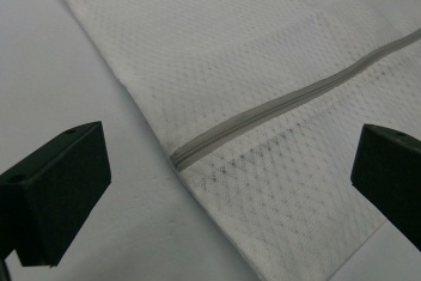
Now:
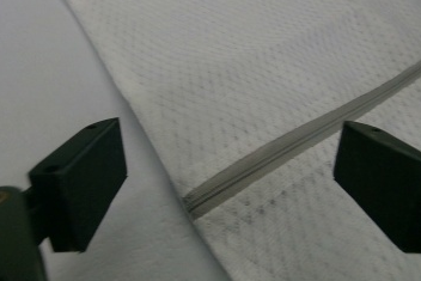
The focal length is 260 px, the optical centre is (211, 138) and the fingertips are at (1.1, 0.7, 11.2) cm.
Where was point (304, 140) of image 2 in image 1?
[270, 112]
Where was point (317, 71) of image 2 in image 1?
[284, 61]
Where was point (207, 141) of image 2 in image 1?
[190, 113]
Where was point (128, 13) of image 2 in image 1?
[125, 21]
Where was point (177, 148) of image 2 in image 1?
[165, 119]
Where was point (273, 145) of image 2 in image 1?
[243, 115]
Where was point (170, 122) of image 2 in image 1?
[159, 100]
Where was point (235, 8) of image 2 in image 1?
[215, 15]
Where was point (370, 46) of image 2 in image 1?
[330, 41]
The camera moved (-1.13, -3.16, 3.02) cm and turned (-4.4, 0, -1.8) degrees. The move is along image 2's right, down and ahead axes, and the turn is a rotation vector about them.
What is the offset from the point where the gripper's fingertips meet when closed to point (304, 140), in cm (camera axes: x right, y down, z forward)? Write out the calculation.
In image 1: (270, 112)
Lens distortion: small
Corrected for the turn = (270, 112) rotated by (4.4, 0, 1.8) degrees = (272, 94)
Disparity in y = 94 - 140 = -46 px
Pixels from centre = 94 - 138 = -44 px
Depth = (focal length × move down - pixels from centre × move ahead) / disparity = (260 × (-3.16) - (-44) × 3.02) / (-46) = (-821.6 - (-132.88)) / (-46) = -688.72 / (-46) = 15.0 cm
Right of the camera = (x - centre x) × depth / focal length = (304 - 211) × 15.0 / 260 = 5.4 cm
Down from the camera = (y - centre y) × depth / focal length = (140 - 138) × 15.0 / 260 = 0.1 cm
Offset = (right, down, depth) - fingertips = (5.4, 0.1, 15.0) - (1.1, 0.7, 11.2) = (4.3, -0.6, 3.8) cm
Would the fingertips close on that exact spot? no
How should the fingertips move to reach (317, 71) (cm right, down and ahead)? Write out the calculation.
In image 1: (284, 61)
Lens distortion: small
Corrected for the turn = (284, 61) rotated by (4.4, 0, 1.8) degrees = (289, 41)
Disparity in y = 41 - 71 = -30 px
Pixels from centre = 41 - 138 = -97 px
Depth = (focal length × move down - pixels from centre × move ahead) / disparity = (260 × (-3.16) - (-97) × 3.02) / (-30) = (-821.6 - (-292.94)) / (-30) = -528.66 / (-30) = 17.6 cm
Right of the camera = (x - centre x) × depth / focal length = (317 - 211) × 17.6 / 260 = 7.2 cm
Down from the camera = (y - centre y) × depth / focal length = (71 - 138) × 17.6 / 260 = -4.5 cm
Offset = (right, down, depth) - fingertips = (7.2, -4.5, 17.6) - (1.1, 0.7, 11.2) = (6.1, -5.2, 6.4) cm
Would the fingertips close on that exact spot? no
